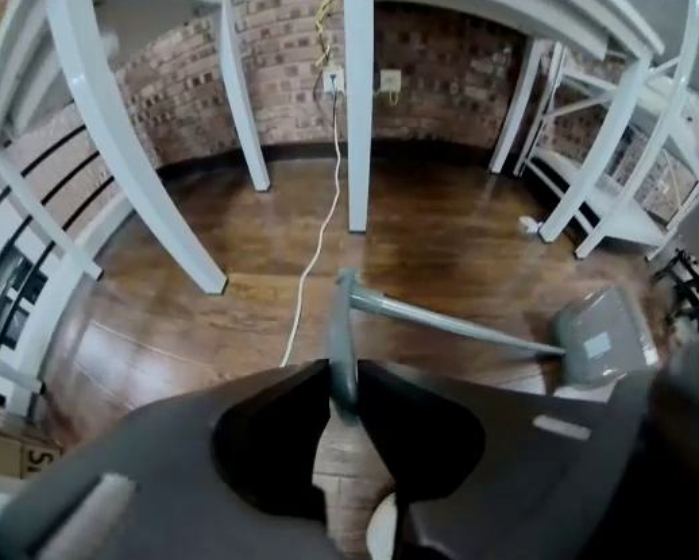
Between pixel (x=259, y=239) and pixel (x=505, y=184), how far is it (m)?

About 1.125m

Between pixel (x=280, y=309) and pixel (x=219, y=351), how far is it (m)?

About 0.172m

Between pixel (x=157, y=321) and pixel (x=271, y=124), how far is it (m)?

About 0.928m

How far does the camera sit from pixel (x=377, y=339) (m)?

About 0.431m

